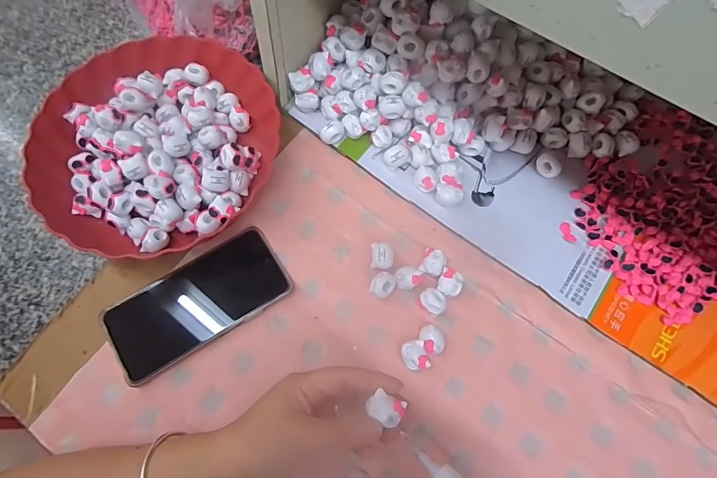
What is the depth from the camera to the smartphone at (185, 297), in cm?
36.5
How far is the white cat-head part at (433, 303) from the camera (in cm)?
36.3
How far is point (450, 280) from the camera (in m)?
0.36
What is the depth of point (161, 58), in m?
0.37
